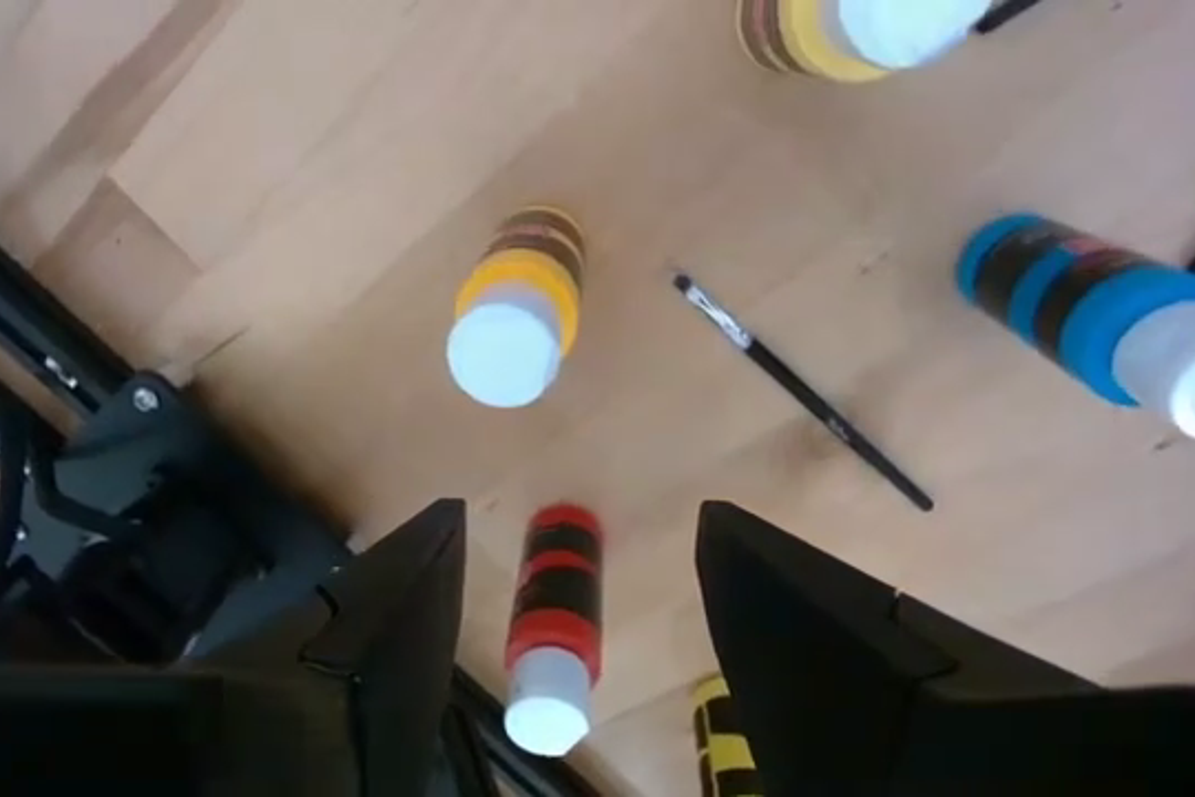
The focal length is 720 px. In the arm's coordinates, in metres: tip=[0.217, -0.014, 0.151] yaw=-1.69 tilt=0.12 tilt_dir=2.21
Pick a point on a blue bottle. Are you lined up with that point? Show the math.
Blue bottle: pixel (1107, 308)
Going straight down, the gripper lands at: (582, 338)
Gap right in the image: about 0.130 m
Gap up in the image: about 0.011 m
Image right, in the arm's axes = (cos(yaw), sin(yaw)) = (cos(-1.69), sin(-1.69)) = (-0.119, -0.993)
Image up, in the arm's axes = (-sin(yaw), cos(yaw)) = (0.993, -0.119)
Move = gap right * image right + gap up * image up = 0.130 * (-0.119, -0.993) + 0.011 * (0.993, -0.119) = (-0.005, -0.130) m
Goal = tip + move = (0.217, -0.014) + (-0.005, -0.130) = (0.212, -0.144) m
Distance to move = sqrt((-0.005)^2 + (-0.130)^2) = 0.130 m
Lined up (within 0.02 m)? 0.130 >= 0.02, so no
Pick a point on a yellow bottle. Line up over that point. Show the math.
Yellow bottle: pixel (512, 330)
Going straight down, the gripper lands at: (582, 338)
Gap right in the image: about -0.016 m
Gap up in the image: about 0.009 m
Image right, in the arm's axes = (cos(yaw), sin(yaw)) = (cos(-1.69), sin(-1.69)) = (-0.119, -0.993)
Image up, in the arm's axes = (-sin(yaw), cos(yaw)) = (0.993, -0.119)
Move = gap right * image right + gap up * image up = -0.016 * (-0.119, -0.993) + 0.009 * (0.993, -0.119) = (0.011, 0.015) m
Goal = tip + move = (0.217, -0.014) + (0.011, 0.015) = (0.228, 0.001) m
Distance to move = sqrt(0.011^2 + 0.015^2) = 0.019 m
Lined up before moving (within 0.02 m)? 0.019 < 0.02, so yes
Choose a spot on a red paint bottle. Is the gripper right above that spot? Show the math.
Red paint bottle: pixel (554, 598)
Going straight down, the gripper lands at: (582, 338)
Gap right in the image: about -0.006 m
Gap up in the image: about -0.106 m
Image right, in the arm's axes = (cos(yaw), sin(yaw)) = (cos(-1.69), sin(-1.69)) = (-0.119, -0.993)
Image up, in the arm's axes = (-sin(yaw), cos(yaw)) = (0.993, -0.119)
Move = gap right * image right + gap up * image up = -0.006 * (-0.119, -0.993) + (-0.106) * (0.993, -0.119) = (-0.105, 0.019) m
Goal = tip + move = (0.217, -0.014) + (-0.105, 0.019) = (0.112, 0.005) m
Distance to move = sqrt((-0.105)^2 + 0.019^2) = 0.107 m
Lined up (within 0.02 m)? 0.107 >= 0.02, so no
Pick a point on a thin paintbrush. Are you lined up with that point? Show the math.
Thin paintbrush: pixel (806, 399)
Going straight down, the gripper lands at: (582, 338)
Gap right in the image: about 0.085 m
Gap up in the image: about -0.046 m
Image right, in the arm's axes = (cos(yaw), sin(yaw)) = (cos(-1.69), sin(-1.69)) = (-0.119, -0.993)
Image up, in the arm's axes = (-sin(yaw), cos(yaw)) = (0.993, -0.119)
Move = gap right * image right + gap up * image up = 0.085 * (-0.119, -0.993) + (-0.046) * (0.993, -0.119) = (-0.056, -0.079) m
Goal = tip + move = (0.217, -0.014) + (-0.056, -0.079) = (0.161, -0.093) m
Distance to move = sqrt((-0.056)^2 + (-0.079)^2) = 0.097 m
Lined up (within 0.02 m)? 0.097 >= 0.02, so no
